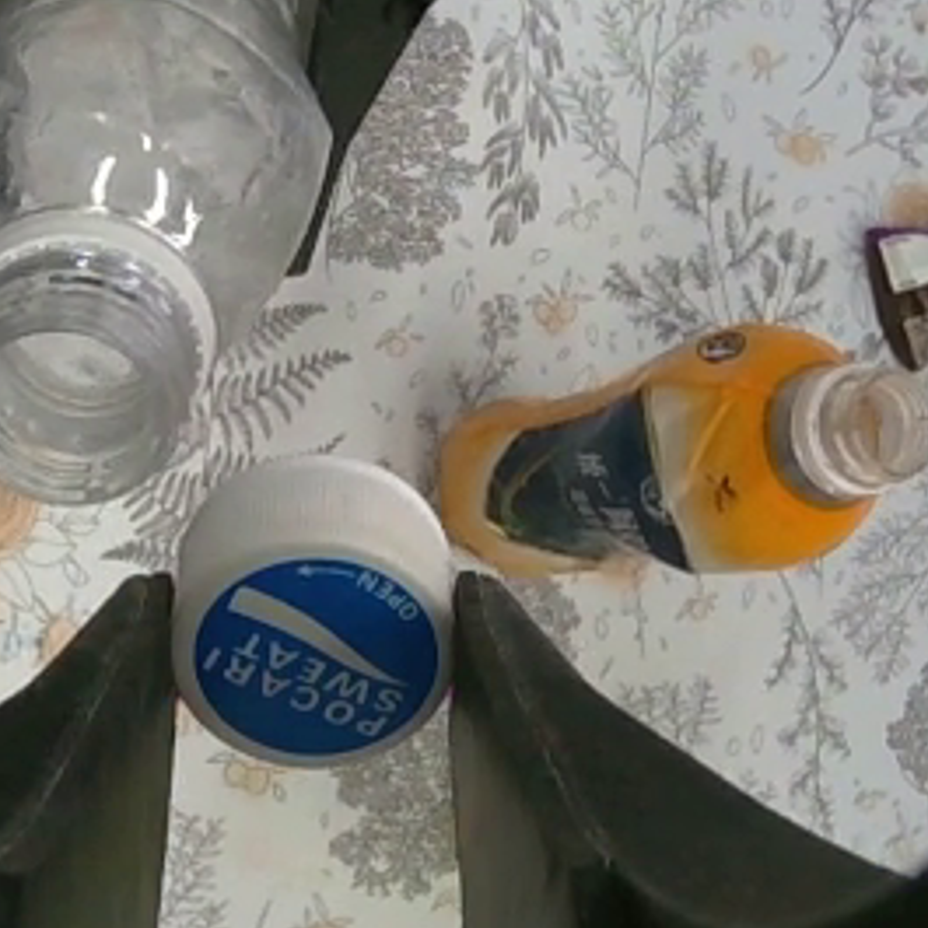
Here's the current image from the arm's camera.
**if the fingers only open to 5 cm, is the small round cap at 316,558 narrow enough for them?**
Yes.

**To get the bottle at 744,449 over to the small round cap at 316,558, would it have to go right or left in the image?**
left

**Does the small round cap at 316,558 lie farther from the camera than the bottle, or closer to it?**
closer

